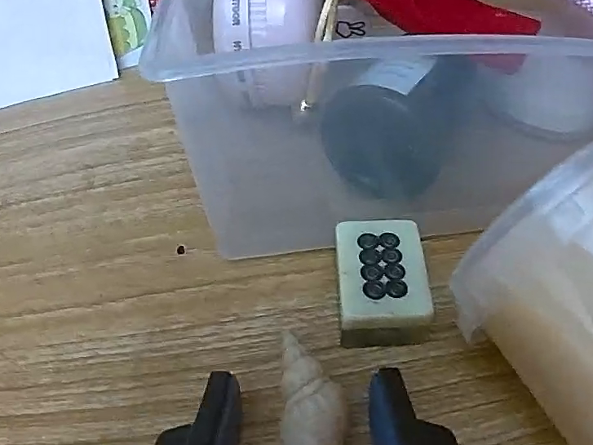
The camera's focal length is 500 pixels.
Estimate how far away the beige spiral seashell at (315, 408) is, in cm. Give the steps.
Real size ≈ 1.6 cm
Endpoints: (284, 409), (347, 407)
Apparent size = sqrt((347 - 284)^2 + (409 - 407)^2) = 63 px
Distance = focal length * real size / apparent size = 500 * 1.6 / 63 = 12.7 cm
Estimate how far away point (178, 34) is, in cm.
11.8
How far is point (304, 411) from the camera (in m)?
0.121
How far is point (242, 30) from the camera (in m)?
0.161
